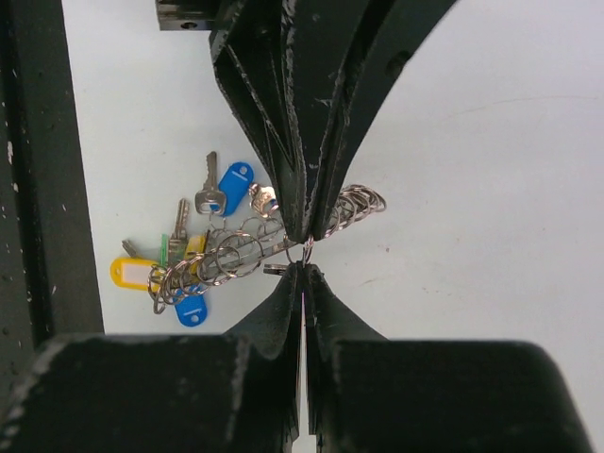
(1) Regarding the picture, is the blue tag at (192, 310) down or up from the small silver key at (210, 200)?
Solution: down
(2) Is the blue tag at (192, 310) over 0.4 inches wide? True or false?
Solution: True.
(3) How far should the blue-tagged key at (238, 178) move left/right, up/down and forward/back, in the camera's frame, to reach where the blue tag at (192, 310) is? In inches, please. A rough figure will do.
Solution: 1 to the left / 4 down / 1 back
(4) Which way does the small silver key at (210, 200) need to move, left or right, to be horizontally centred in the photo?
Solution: right
